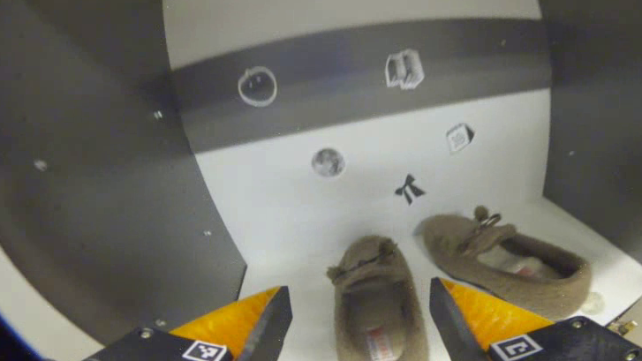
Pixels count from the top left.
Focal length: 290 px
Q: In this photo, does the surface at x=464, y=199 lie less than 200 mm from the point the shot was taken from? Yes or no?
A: no
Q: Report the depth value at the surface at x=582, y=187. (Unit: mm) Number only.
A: 282
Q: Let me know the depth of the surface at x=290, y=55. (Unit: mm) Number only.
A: 300
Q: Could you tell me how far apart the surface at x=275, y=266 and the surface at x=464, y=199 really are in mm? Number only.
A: 301
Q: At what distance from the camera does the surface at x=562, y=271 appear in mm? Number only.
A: 180
